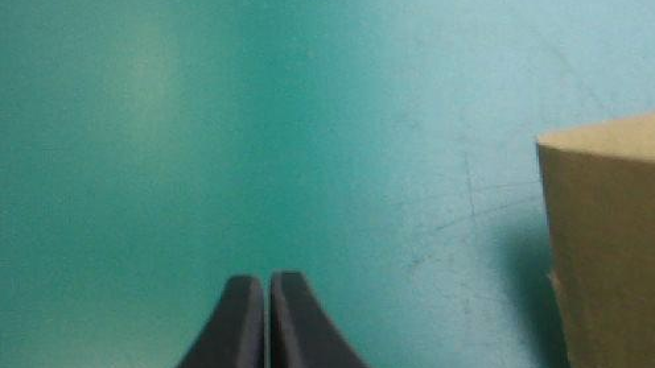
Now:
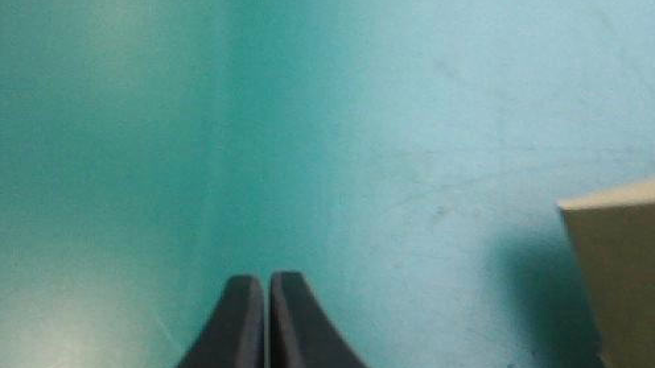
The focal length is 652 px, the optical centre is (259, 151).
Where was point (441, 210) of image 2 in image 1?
[419, 258]
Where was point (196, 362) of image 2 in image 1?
on the gripper
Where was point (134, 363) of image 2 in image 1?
out of view
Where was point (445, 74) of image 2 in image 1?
[409, 125]
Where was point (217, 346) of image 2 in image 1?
on the gripper
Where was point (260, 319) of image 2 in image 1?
on the gripper
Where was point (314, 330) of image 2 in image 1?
on the gripper
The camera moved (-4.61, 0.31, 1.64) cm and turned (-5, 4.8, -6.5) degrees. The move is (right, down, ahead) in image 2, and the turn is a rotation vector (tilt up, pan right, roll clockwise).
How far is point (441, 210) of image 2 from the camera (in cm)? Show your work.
Match in image 1: (419, 258)
Lens distortion: small
Corrected for the turn = (419, 258) rotated by (5, -4.8, 6.5) degrees = (351, 213)
Disparity in x = 351 - 441 = -90 px
Pixels from centre = 351 - 259 = 92 px
Depth = (focal length * move right - pixels from centre * move ahead) / disparity = (652 * (-4.61) - 92 * 1.64) / (-90) = (-3005.72 - 150.88) / (-90) = -3156.6 / (-90) = 35.1 cm
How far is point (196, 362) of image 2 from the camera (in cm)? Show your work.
Match in image 1: it moves with the camera, so can't triangulate
Depth by eye ~ 8.6 cm
